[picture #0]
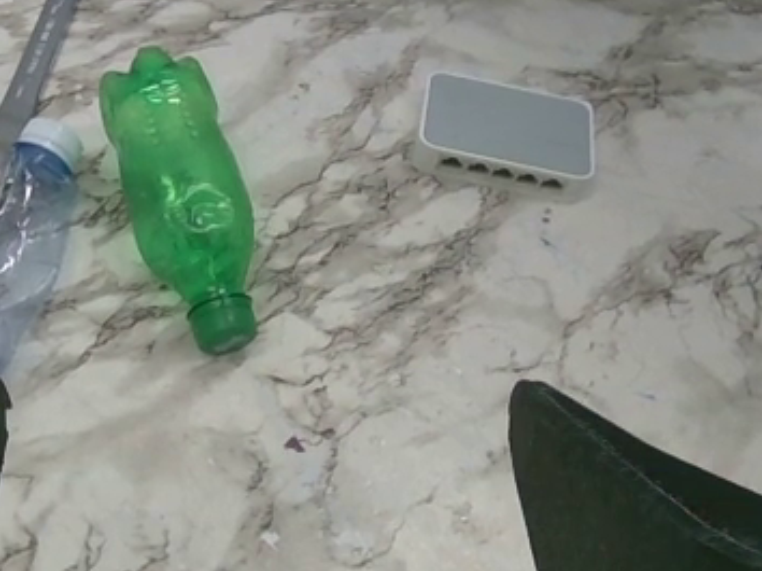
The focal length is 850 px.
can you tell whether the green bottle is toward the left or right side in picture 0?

Left.

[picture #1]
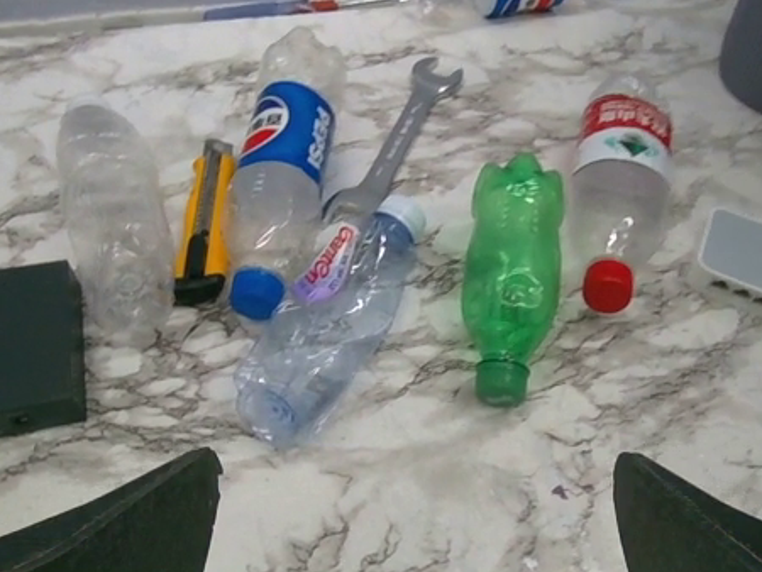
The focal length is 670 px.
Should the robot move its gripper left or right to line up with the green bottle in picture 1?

Right.

